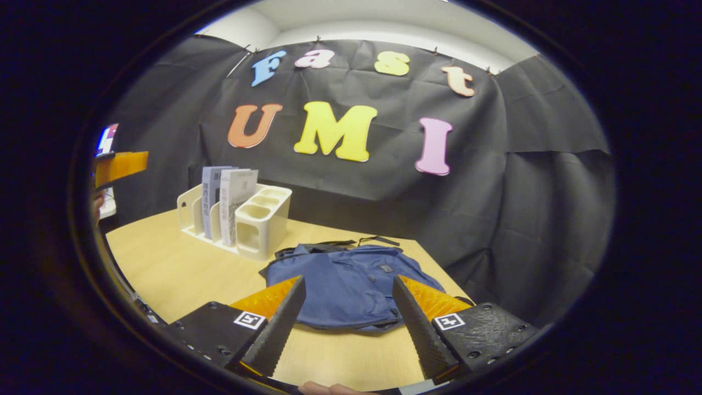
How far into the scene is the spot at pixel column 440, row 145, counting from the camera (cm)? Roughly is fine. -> 66 cm
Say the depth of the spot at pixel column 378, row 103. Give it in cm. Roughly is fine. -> 71 cm
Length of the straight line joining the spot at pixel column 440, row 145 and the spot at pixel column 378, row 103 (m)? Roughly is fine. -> 0.37 m
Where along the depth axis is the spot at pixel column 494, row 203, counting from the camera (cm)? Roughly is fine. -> 64 cm
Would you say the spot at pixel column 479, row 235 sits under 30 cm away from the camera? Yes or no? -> No
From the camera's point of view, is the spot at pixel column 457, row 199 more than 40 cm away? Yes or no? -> Yes
